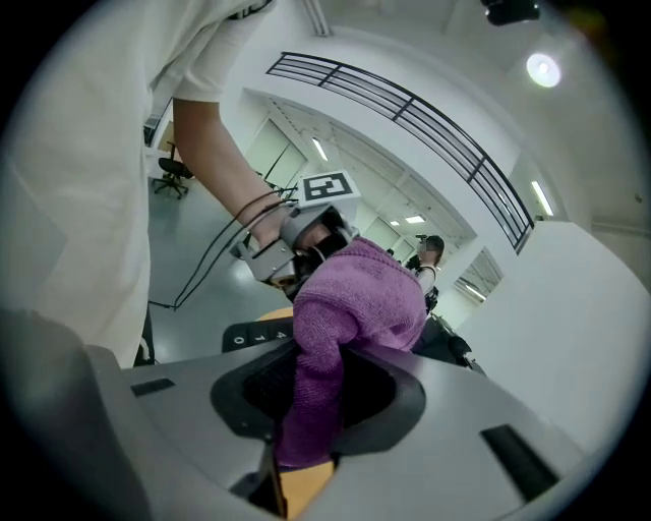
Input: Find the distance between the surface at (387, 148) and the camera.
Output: approximately 182.9 cm
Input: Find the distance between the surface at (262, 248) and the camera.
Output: approximately 17.6 cm
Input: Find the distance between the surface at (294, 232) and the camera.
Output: approximately 15.0 cm
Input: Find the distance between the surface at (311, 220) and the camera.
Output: approximately 14.6 cm
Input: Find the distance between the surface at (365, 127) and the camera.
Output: approximately 183.0 cm
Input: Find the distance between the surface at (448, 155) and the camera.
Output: approximately 171.2 cm
